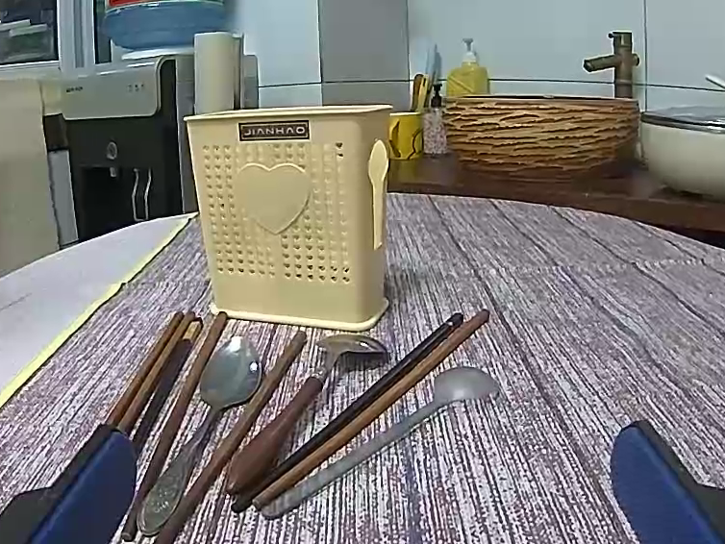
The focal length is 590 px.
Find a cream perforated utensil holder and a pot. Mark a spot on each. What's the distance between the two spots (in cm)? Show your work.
Cream perforated utensil holder: at (287, 183), depth ≈ 40.1 cm
Pot: at (698, 152), depth ≈ 78.7 cm
Difference across the image ≈ 56.1 cm
Depth difference = 78.7 - 40.1 = 38.6 cm
Total distance = √(difference across the image² + depth difference²) = √(56.1² + 38.6²) = 68.1 cm
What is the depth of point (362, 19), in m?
1.242
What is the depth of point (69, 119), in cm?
109.2
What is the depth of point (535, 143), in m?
0.947
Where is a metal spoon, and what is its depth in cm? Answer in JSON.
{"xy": [234, 374], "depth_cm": 32.9}
